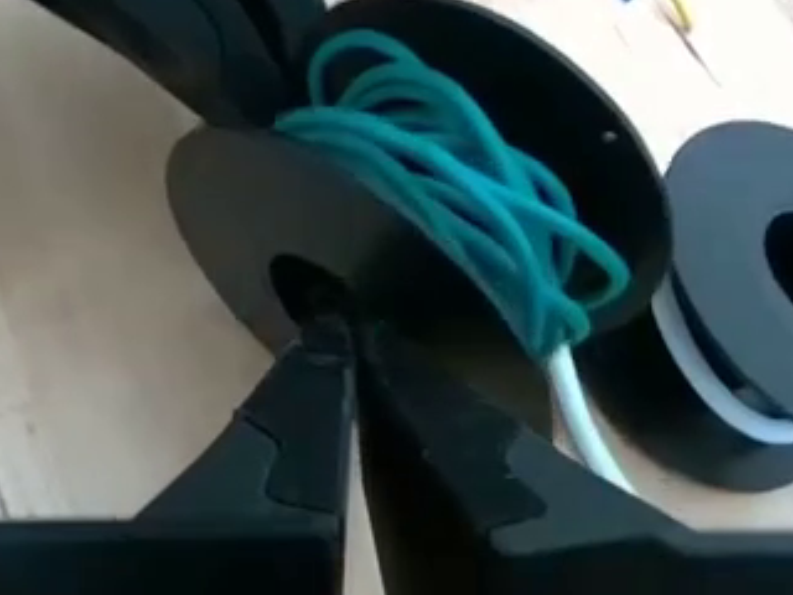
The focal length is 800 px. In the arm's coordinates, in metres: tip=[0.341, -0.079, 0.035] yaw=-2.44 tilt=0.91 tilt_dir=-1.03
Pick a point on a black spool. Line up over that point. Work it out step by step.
Black spool: at (338, 221)
Going straight down, the gripper lands at: (290, 433)
Error right in the image ≈ -0.005 m (as if seen from straight overhead; perspective puts the point's pixel right of the landing spot)
Error up in the image ≈ 0.014 m
Image right, in the arm's axes = (cos(yaw), sin(yaw)) = (cos(-2.44), sin(-2.44)) = (-0.764, -0.645)
Image up, in the arm's axes = (-sin(yaw), cos(yaw)) = (0.645, -0.764)
Move = error right · image right + error up · image up = -0.005 · (-0.764, -0.645) + 0.014 · (0.645, -0.764) = (0.013, -0.007) m
New position = tip + move = (0.341, -0.079) + (0.013, -0.007) = (0.354, -0.086) m
Distance to move = √(0.013² + (-0.007)²) = 0.015 m
Lined up before the move (within 0.02 m)? 0.015 < 0.02, so yes
